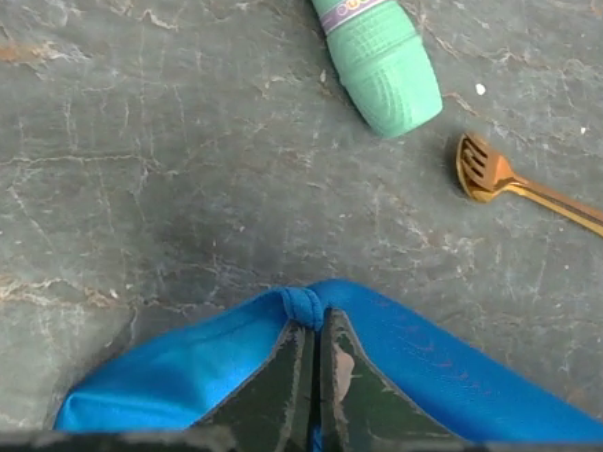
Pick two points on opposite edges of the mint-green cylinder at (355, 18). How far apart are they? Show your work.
True size ≈ 3.6 cm
Edges: (326, 31), (397, 1)
Size in the image = √((397 − 326)² + (31 − 1)²) = 77 px
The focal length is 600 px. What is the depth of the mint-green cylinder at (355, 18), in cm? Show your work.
Distance = focal length × true size / size in the image = 600 × 3.6 / 77 = 28.1 cm
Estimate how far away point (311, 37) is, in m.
0.308
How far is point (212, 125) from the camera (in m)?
0.282
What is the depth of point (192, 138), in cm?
27.7
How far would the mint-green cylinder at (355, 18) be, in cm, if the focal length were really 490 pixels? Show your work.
Distance = focal length × true size / size in the image = 490 × 3.6 / 77 = 22.9 cm
